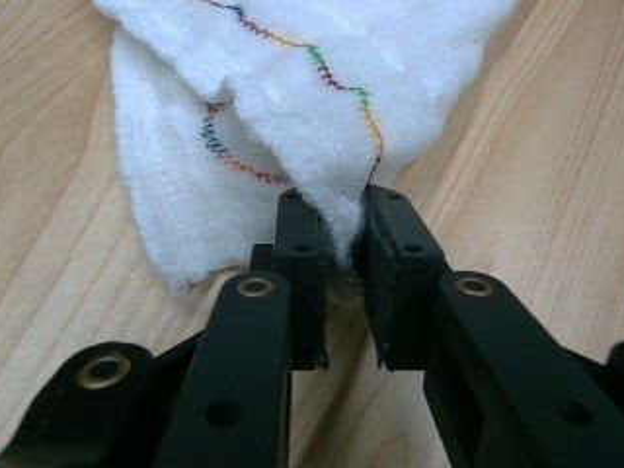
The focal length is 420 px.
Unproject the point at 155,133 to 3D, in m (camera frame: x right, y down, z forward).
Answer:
(-0.042, -0.027, 0.113)

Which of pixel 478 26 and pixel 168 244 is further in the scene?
pixel 478 26

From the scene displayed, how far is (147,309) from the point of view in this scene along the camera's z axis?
4.14 inches

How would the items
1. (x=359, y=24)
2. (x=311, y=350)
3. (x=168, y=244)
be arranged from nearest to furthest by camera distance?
(x=311, y=350), (x=168, y=244), (x=359, y=24)

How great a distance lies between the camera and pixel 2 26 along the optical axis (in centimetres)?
14.2

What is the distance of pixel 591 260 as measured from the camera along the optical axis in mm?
114

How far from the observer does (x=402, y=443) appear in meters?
0.10

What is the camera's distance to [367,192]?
98 mm

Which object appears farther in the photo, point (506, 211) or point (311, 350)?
point (506, 211)

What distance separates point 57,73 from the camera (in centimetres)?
13.5

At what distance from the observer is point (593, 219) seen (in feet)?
0.39

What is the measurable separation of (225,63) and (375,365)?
0.09 metres

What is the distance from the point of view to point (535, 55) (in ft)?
0.47

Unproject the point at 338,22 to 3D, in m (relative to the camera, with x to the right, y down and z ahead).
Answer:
(0.008, -0.062, 0.123)

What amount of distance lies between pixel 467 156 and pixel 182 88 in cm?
8.4

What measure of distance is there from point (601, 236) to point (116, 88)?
0.479 feet

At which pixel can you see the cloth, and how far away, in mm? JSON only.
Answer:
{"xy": [287, 108], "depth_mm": 97}

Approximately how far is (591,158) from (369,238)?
84 mm
